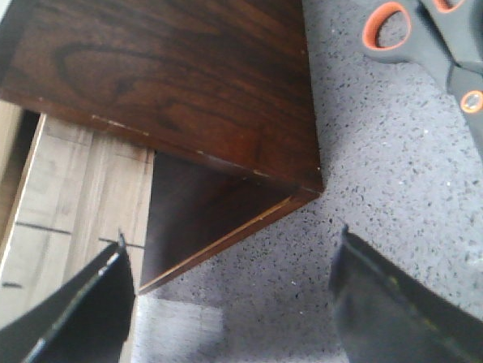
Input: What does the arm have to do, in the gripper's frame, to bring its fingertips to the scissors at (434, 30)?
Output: 11.3 centimetres to the right / 6.0 centimetres up / 12.6 centimetres forward
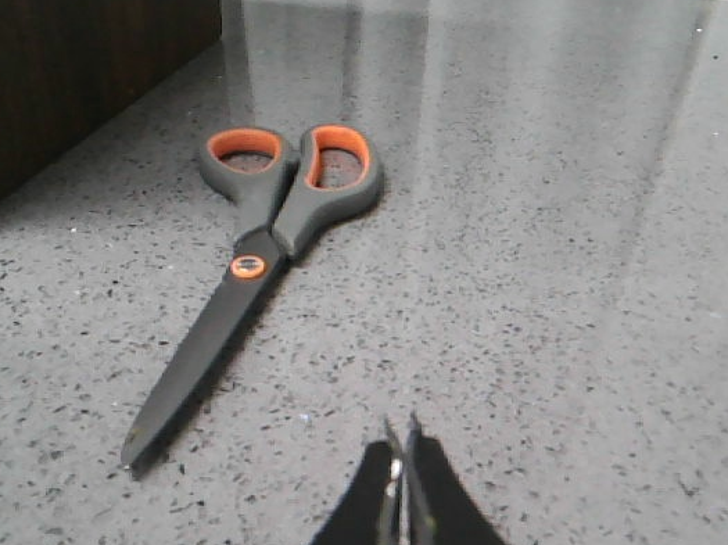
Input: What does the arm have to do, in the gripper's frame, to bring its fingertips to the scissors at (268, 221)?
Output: 4.8 centimetres to the left / 1.2 centimetres up / 14.3 centimetres forward
